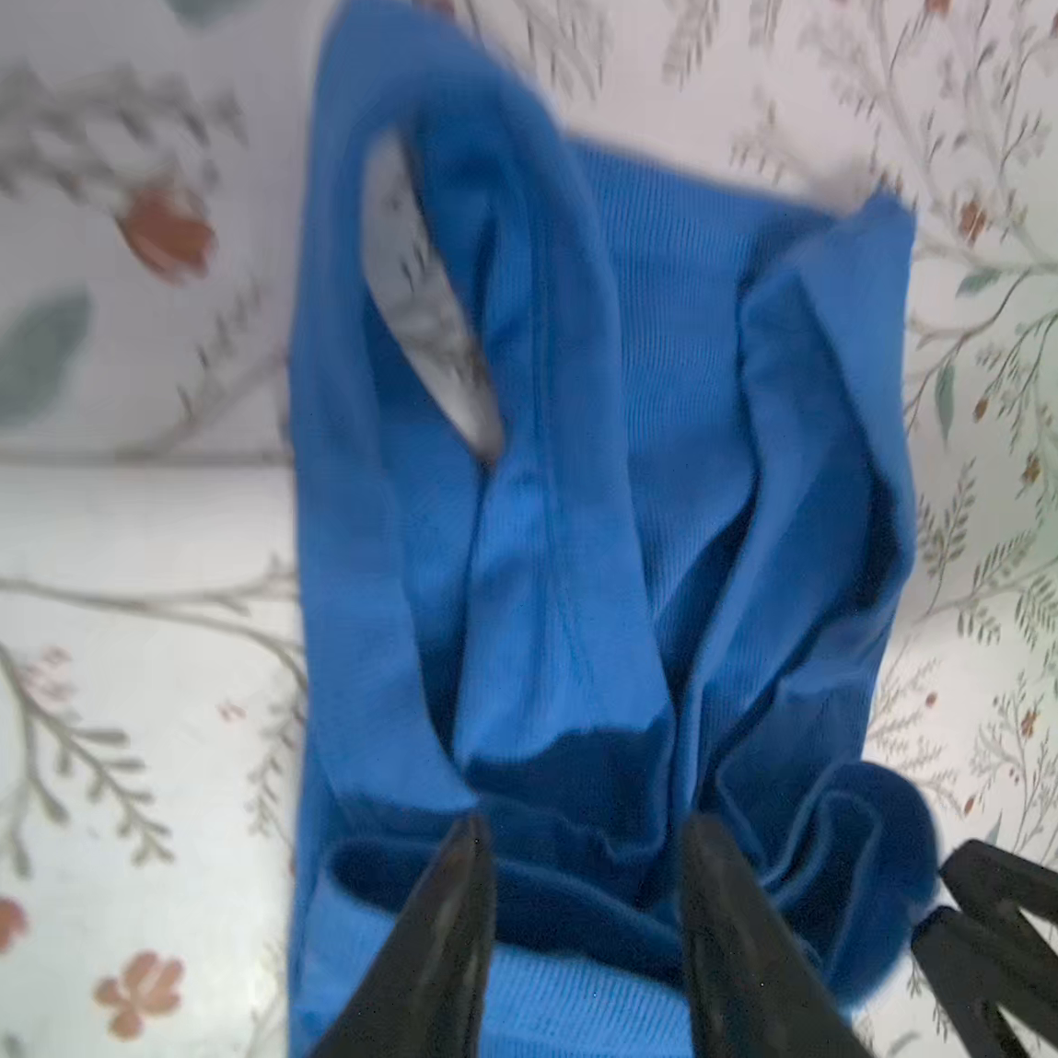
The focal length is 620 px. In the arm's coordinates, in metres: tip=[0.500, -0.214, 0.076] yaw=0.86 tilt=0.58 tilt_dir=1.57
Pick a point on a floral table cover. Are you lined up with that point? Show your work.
Floral table cover: at (34, 127)
Spot straight below the gripper: (473, 703)
Gap right in the image ≈ -0.077 m
Gap up in the image ≈ 0.114 m
Image right, in the arm's axes = (cos(yaw), sin(yaw)) = (cos(0.86), sin(0.86)) = (0.652, 0.758)
Image up, in the arm's axes = (-sin(yaw), cos(yaw)) = (-0.758, 0.652)
Move = gap right × image right + gap up × image up = -0.077 × (0.652, 0.758) + 0.114 × (-0.758, 0.652) = (-0.137, 0.016) m
New position = tip + move = (0.500, -0.214) + (-0.137, 0.016) = (0.363, -0.198) m
Distance to move = √((-0.137)² + 0.016²) = 0.138 m
Lined up (within 0.02 m)? 0.138 ≥ 0.02, so no
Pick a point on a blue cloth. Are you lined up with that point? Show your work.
Blue cloth: at (599, 626)
Spot straight below the gripper: (473, 703)
Gap right in the image ≈ 0.031 m
Gap up in the image ≈ 0.015 m
Image right, in the arm's axes = (cos(yaw), sin(yaw)) = (cos(0.86), sin(0.86)) = (0.652, 0.758)
Image up, in the arm's axes = (-sin(yaw), cos(yaw)) = (-0.758, 0.652)
Move = gap right × image right + gap up × image up = 0.031 × (0.652, 0.758) + 0.015 × (-0.758, 0.652) = (0.009, 0.033) m
New position = tip + move = (0.500, -0.214) + (0.009, 0.033) = (0.509, -0.181) m
Distance to move = √(0.009² + 0.033²) = 0.034 m
Lined up (within 0.02 m)? 0.034 ≥ 0.02, so no
